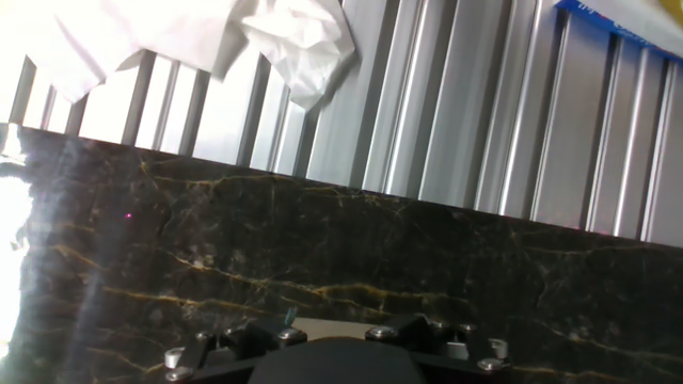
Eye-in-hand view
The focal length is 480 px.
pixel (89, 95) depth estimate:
13.2 inches
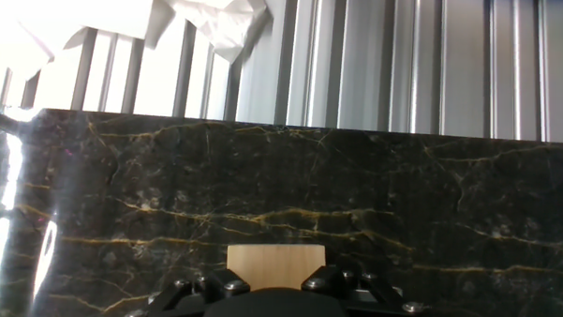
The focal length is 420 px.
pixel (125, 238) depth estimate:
12.3 inches
